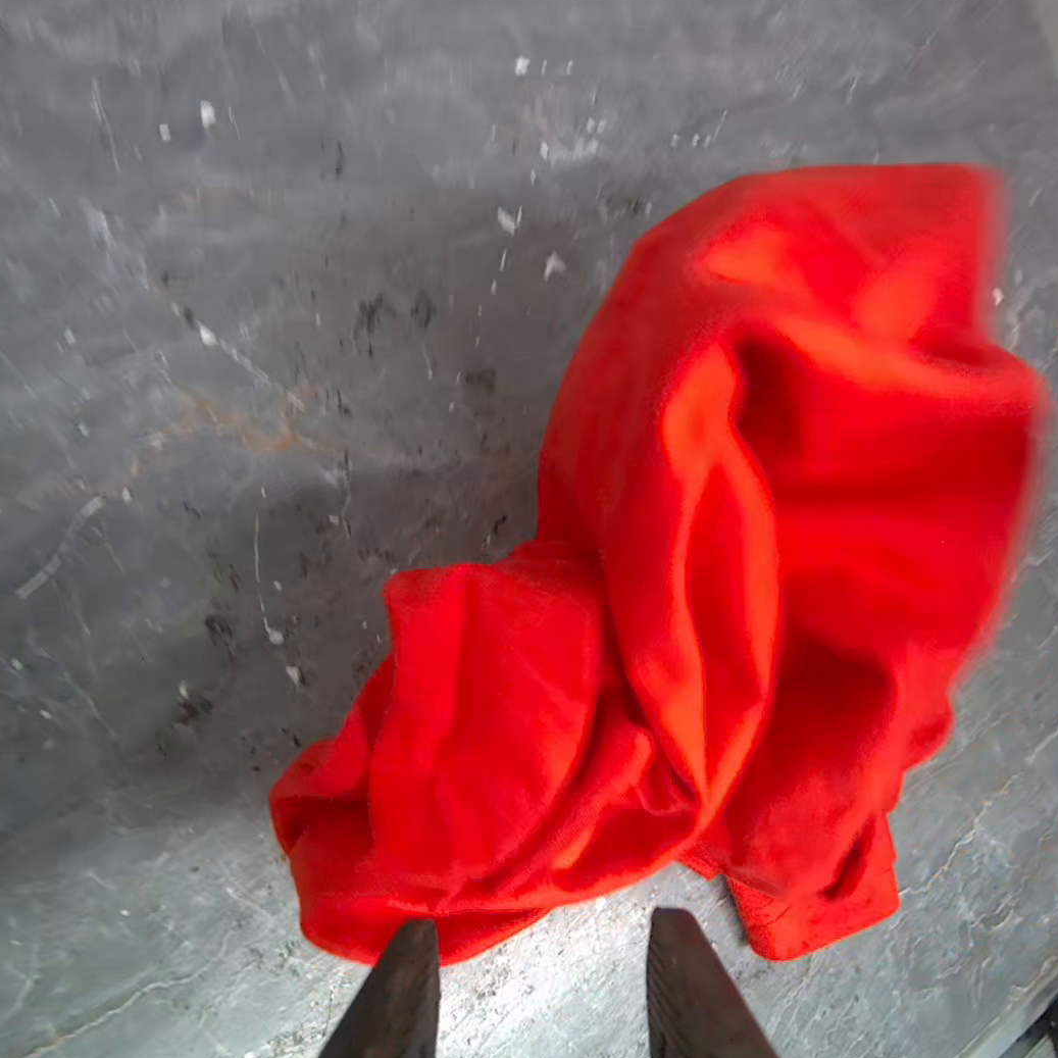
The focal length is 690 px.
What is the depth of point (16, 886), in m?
0.176
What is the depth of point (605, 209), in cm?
30.5
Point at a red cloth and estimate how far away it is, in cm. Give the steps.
Location: (659, 692)
Edge pixels: (566, 902), (813, 169)
Span in pixels = sqrt((813 - 566)**2 + (902 - 169)**2) = 773 px
Physical span ~ 14.6 cm
Depth = focal length * physical span / span in pixels = 690 * 14.6 / 773 = 13.0 cm
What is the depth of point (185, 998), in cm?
18.6
